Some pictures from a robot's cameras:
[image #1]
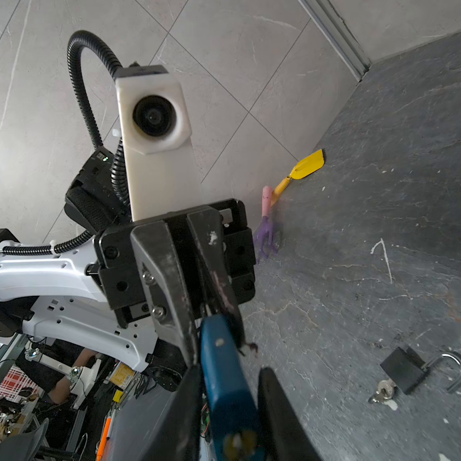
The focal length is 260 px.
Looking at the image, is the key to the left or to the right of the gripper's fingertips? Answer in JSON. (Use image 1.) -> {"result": "right"}
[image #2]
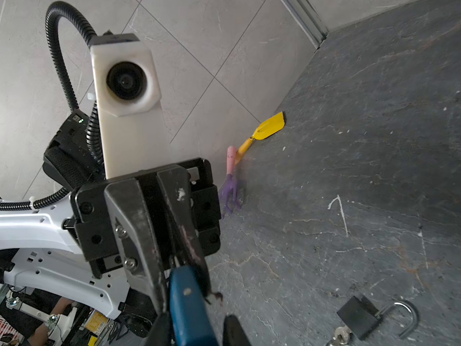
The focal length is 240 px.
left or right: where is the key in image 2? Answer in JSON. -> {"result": "right"}
